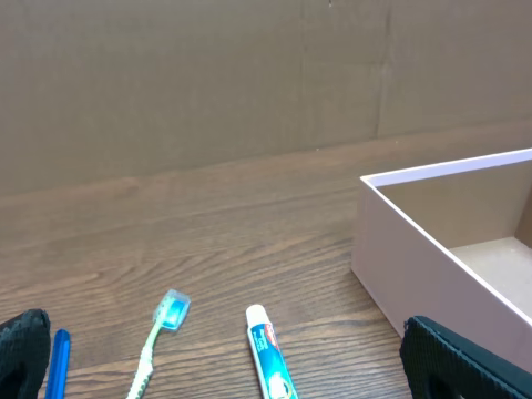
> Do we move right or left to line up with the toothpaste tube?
right
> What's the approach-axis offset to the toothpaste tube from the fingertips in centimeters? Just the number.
9.5
